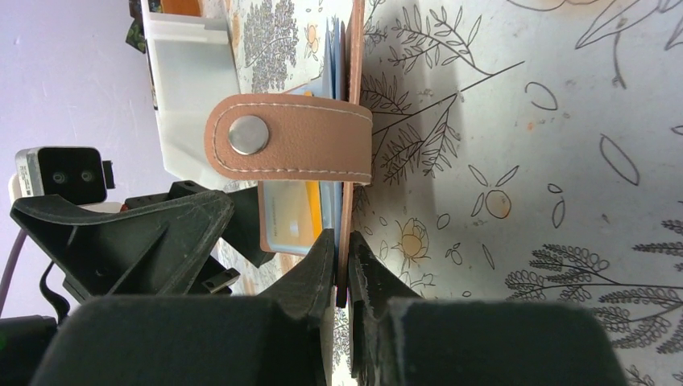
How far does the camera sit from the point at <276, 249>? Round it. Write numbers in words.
twenty-three centimetres
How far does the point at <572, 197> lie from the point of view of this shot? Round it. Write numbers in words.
nine centimetres
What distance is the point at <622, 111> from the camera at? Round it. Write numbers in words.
eight centimetres
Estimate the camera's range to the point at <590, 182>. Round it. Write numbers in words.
eight centimetres
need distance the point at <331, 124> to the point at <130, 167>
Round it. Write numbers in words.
seventy-three centimetres
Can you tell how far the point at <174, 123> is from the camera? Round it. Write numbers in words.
thirty-one centimetres
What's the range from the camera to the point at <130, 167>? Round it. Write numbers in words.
sixty-nine centimetres
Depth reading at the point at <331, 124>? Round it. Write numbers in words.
ten centimetres
